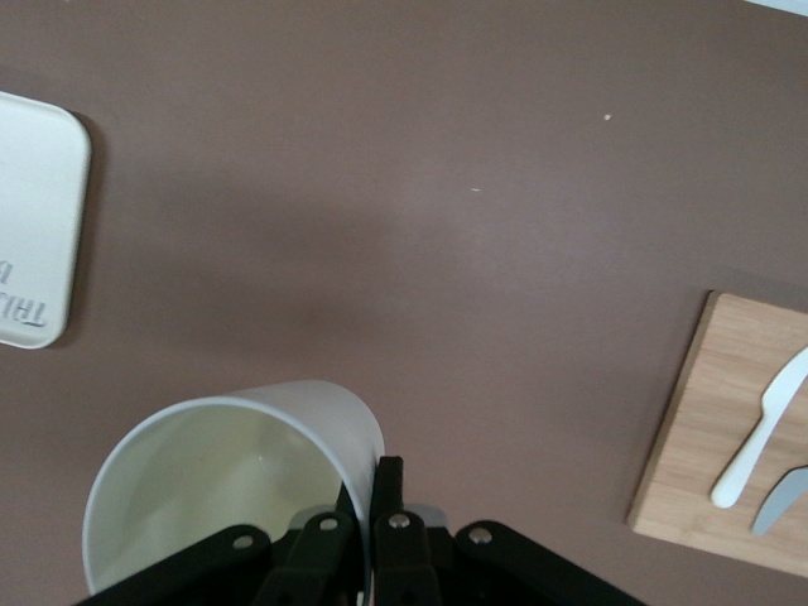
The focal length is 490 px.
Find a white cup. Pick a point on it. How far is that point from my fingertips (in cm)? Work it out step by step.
Where the fingertips would meet: pixel (374, 482), depth ≈ 16.4 cm
White cup: pixel (259, 455), depth ≈ 19.7 cm
Forward = object depth − fingertip depth = 19.7 − 16.4 = 3.3 cm
Right of the fingertips ≈ -4.9 cm
Down from the fingertips ≈ 0.1 cm
Total distance = √(forward² + right² + down²) = √(3.3² + (-4.9)² + 0.1²) = 5.9 cm
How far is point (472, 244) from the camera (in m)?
0.43
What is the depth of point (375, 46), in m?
0.41
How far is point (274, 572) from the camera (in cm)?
9.3
